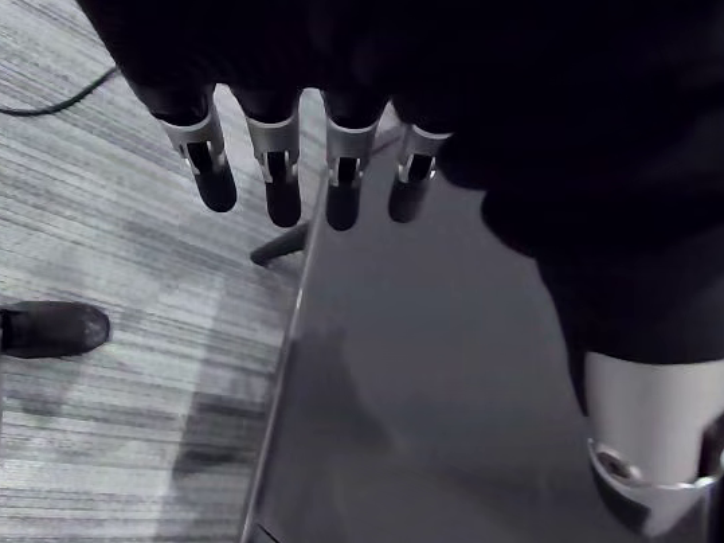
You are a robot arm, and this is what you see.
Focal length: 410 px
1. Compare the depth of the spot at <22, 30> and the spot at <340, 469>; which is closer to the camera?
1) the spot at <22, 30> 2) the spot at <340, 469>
2)
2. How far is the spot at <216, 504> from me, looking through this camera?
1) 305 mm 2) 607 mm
2)
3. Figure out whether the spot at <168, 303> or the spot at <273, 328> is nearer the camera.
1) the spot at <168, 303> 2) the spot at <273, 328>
1)
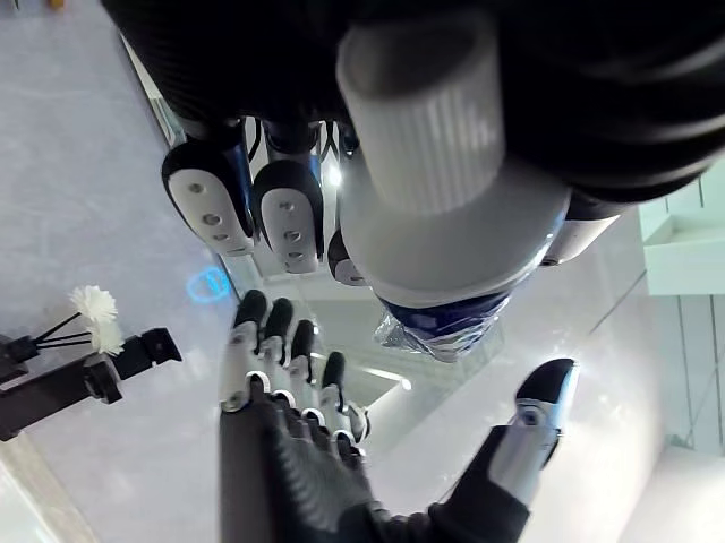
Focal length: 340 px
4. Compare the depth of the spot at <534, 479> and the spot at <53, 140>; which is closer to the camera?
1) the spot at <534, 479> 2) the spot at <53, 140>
1)
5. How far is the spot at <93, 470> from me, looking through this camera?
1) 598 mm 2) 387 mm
2)
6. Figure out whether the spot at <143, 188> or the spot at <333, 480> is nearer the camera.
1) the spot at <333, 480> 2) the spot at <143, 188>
1)
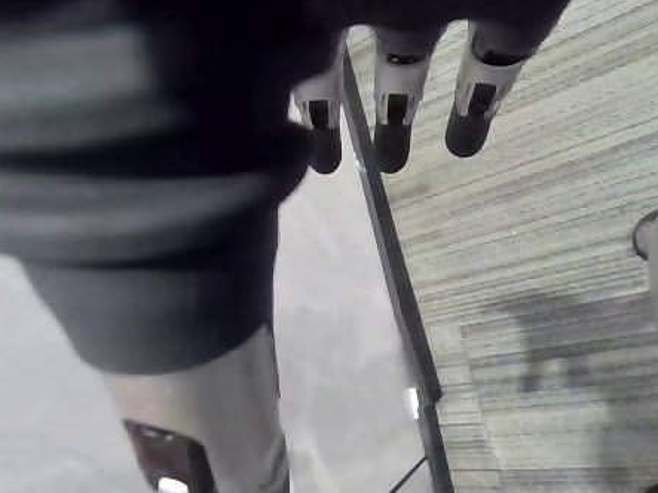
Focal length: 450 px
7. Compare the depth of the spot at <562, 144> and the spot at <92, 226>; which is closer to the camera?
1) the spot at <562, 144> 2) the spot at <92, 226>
2)
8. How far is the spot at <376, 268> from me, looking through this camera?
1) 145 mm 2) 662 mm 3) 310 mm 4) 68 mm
2)
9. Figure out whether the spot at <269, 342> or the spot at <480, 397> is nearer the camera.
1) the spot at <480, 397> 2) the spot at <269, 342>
2)
